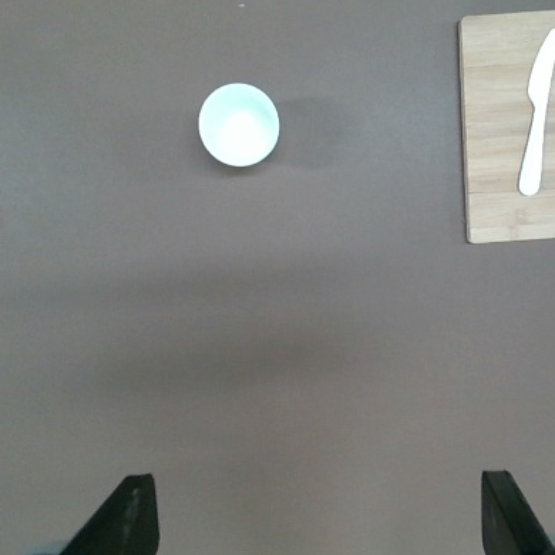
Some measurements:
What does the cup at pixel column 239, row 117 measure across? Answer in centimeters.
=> ~7.5 centimeters
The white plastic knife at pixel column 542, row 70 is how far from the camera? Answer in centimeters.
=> ~57.7 centimeters
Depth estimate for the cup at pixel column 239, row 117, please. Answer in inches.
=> ~21.3 inches
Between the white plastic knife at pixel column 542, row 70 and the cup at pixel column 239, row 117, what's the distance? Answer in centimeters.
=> ~31.9 centimeters
